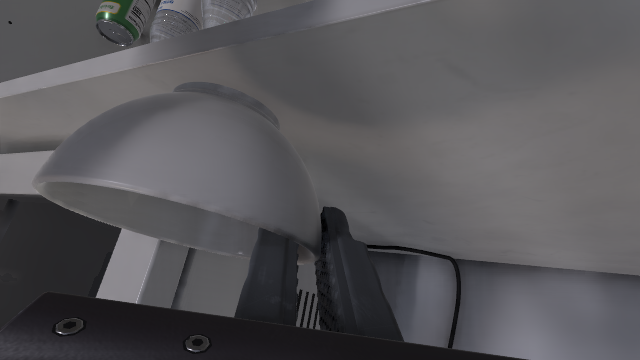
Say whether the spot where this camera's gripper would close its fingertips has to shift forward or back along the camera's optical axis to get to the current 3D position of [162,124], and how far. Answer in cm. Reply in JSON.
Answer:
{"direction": "back", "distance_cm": 6.6}

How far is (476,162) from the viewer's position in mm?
259

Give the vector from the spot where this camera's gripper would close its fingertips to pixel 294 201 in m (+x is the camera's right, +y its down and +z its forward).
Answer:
(-0.002, -0.015, -0.054)

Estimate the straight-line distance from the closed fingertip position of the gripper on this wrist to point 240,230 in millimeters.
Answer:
47

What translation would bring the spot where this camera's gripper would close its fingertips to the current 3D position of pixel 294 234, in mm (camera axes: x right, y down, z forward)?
(-2, -4, -58)

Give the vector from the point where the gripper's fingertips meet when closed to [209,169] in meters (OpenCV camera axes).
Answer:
(-0.027, -0.026, -0.072)

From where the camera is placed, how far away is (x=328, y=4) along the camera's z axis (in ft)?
0.554

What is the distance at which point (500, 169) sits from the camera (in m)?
0.263

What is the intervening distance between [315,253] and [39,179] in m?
0.096

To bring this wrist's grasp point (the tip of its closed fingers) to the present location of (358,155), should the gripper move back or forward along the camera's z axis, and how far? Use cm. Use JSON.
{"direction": "forward", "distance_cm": 10.0}

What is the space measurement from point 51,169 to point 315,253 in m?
0.093

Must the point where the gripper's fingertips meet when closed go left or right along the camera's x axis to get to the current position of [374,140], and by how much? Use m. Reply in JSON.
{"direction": "right", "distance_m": 0.045}

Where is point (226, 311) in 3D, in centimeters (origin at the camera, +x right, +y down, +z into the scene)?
(-7.8, 10.9, 30.6)

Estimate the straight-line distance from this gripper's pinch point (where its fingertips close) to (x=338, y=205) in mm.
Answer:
232

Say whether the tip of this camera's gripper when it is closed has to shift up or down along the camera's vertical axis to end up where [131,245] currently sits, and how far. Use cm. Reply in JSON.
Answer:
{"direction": "down", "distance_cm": 2.3}

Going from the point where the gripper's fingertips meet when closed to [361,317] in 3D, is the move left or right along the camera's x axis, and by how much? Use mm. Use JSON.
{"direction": "right", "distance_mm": 18}

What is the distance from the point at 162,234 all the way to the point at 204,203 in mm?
110

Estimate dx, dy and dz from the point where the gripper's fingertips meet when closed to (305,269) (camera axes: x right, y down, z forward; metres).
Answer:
(-0.010, 0.080, 0.238)

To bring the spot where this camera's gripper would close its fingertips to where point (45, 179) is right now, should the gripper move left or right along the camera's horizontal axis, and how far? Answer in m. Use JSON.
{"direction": "left", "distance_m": 0.079}

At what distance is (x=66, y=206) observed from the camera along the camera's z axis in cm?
15.9
